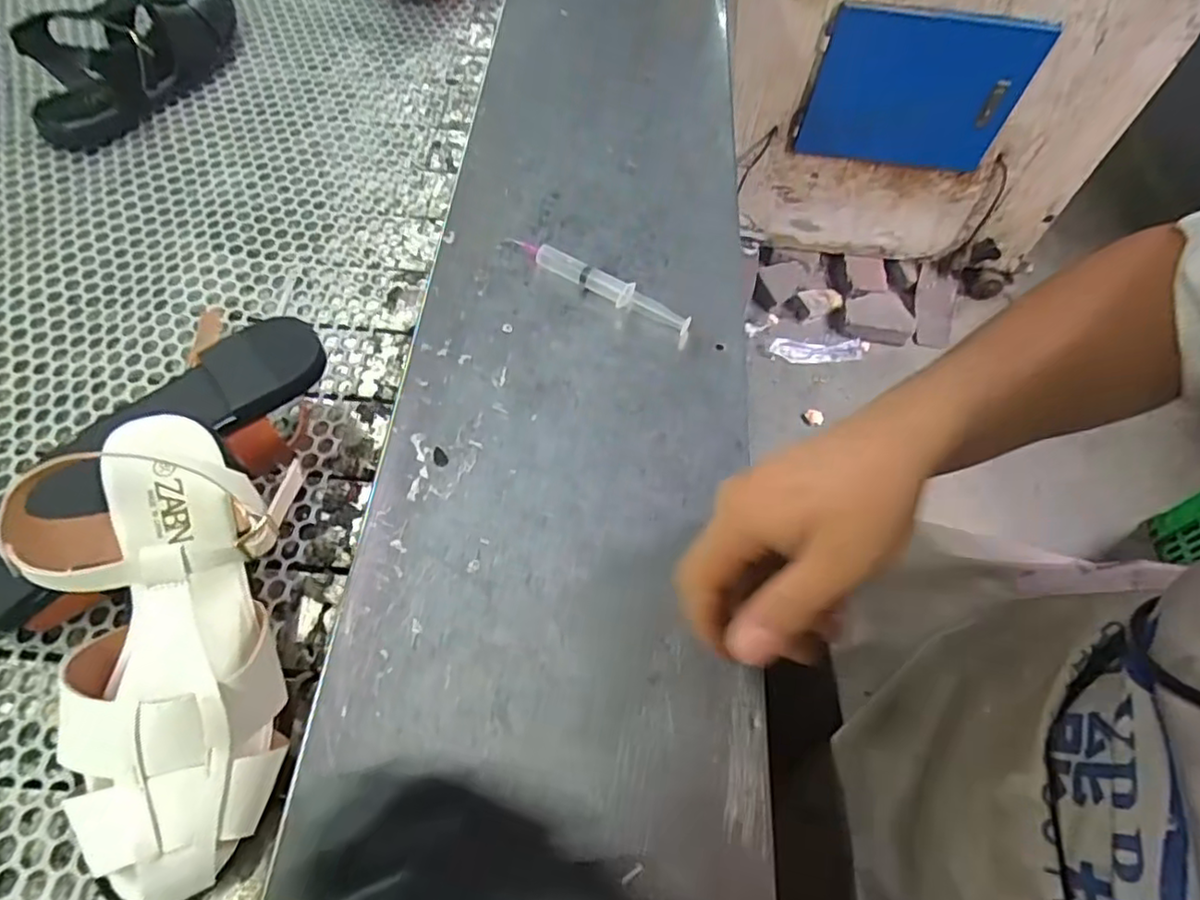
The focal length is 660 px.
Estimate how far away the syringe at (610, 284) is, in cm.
50.6
